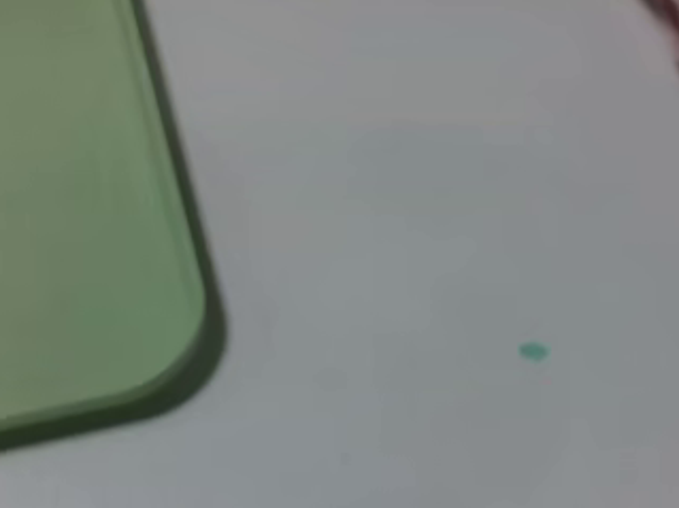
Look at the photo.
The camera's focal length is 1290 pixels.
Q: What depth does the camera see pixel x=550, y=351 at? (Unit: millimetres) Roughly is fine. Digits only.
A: 406
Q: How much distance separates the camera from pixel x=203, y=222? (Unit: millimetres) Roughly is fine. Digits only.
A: 431
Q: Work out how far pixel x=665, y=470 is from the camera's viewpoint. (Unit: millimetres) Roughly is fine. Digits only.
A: 383
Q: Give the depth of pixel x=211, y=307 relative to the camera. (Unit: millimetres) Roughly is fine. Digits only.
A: 411
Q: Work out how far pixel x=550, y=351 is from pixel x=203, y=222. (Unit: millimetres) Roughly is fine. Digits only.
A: 122
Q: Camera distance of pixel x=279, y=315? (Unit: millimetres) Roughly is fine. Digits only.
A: 411
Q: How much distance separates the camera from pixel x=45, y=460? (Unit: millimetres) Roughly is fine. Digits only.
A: 379
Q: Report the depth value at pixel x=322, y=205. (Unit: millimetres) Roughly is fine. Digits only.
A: 437
